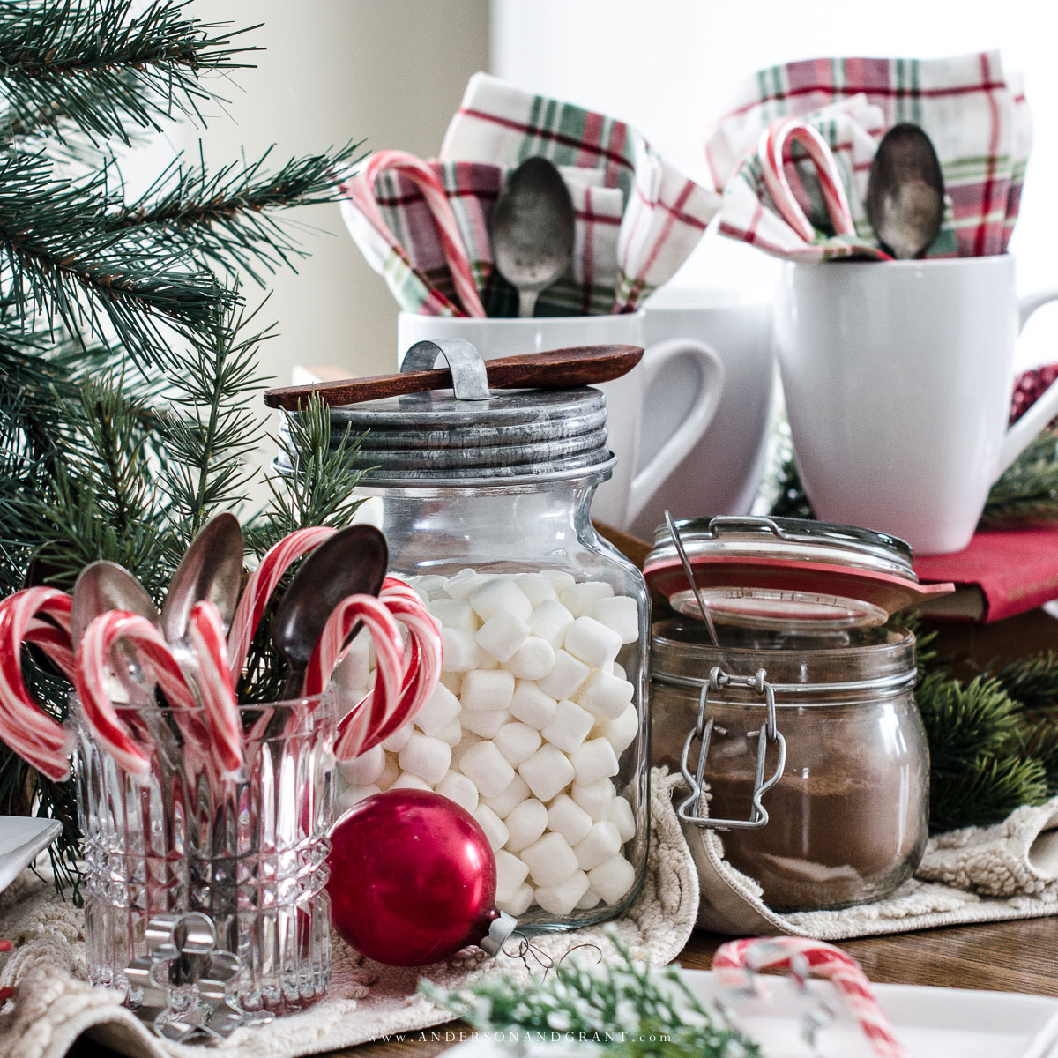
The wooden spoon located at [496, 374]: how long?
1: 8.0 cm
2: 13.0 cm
2
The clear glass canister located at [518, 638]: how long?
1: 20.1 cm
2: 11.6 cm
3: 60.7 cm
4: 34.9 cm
1
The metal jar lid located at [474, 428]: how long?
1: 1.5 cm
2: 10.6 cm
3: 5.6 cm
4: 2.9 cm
2
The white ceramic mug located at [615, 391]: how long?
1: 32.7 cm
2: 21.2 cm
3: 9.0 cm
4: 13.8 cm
4
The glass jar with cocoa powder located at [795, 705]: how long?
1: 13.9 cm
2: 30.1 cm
1
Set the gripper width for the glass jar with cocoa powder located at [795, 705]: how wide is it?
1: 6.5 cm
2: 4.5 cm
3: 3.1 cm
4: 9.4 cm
4
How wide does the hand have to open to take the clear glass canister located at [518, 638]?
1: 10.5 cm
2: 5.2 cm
1
